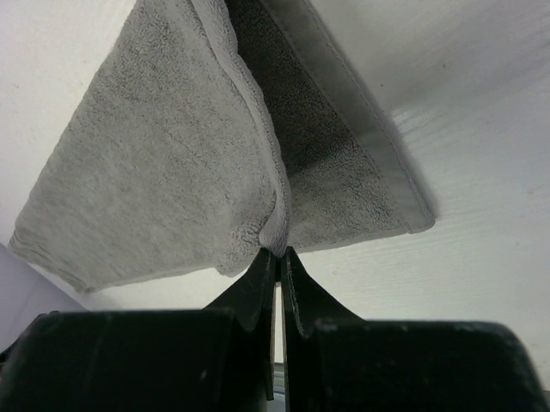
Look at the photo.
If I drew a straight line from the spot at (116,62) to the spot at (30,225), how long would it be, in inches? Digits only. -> 16.8
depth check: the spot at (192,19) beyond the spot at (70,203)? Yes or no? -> No.
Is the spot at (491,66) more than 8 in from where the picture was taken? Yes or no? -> No.
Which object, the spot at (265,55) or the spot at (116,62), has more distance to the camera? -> spot at (116,62)
